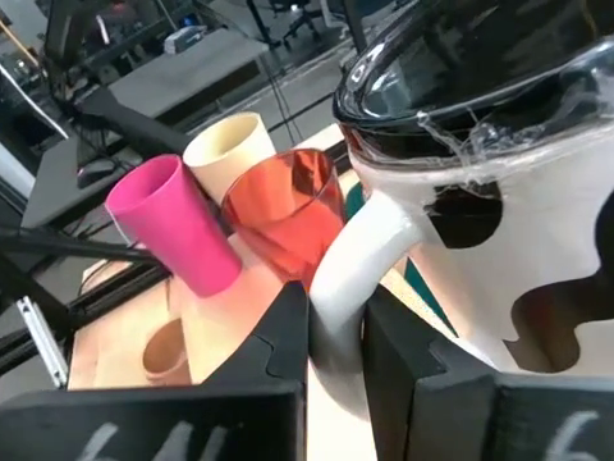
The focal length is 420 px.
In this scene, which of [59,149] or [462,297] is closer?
[462,297]

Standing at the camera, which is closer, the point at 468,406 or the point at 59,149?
the point at 468,406

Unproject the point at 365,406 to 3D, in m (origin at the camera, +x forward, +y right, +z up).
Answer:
(0.103, 0.014, -0.044)

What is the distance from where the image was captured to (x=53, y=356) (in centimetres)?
65.0

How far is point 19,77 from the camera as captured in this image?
2889 mm

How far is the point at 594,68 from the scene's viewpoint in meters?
0.071

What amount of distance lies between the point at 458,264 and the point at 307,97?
128.74 inches

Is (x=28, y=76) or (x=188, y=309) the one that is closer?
(x=188, y=309)

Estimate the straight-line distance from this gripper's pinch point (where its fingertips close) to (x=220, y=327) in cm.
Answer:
29.4

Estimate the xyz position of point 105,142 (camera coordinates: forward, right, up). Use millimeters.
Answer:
(1135, -561, 244)

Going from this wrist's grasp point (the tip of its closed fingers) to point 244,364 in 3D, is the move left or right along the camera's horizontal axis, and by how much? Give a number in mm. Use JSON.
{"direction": "left", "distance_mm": 17}

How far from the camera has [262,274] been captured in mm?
421

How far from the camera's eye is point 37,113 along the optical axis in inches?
118.60

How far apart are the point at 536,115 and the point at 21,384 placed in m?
0.863

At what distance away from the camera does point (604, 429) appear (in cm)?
3.6

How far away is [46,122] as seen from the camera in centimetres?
306.8

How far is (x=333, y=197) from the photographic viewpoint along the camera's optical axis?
294 mm

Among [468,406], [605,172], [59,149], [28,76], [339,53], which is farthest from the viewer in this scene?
[339,53]

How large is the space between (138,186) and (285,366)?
36.5 centimetres

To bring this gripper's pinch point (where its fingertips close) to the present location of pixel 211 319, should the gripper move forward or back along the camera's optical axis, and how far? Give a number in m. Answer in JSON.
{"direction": "forward", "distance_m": 0.284}

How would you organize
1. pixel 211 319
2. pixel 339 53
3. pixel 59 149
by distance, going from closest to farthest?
pixel 211 319
pixel 59 149
pixel 339 53

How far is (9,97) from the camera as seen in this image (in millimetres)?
2966

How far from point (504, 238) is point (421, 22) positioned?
3.25 inches

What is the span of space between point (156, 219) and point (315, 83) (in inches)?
127.42

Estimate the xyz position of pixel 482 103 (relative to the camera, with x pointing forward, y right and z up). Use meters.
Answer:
(0.077, 0.033, 0.024)

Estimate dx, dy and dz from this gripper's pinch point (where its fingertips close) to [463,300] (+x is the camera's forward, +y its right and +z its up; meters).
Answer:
(0.001, 0.033, 0.000)
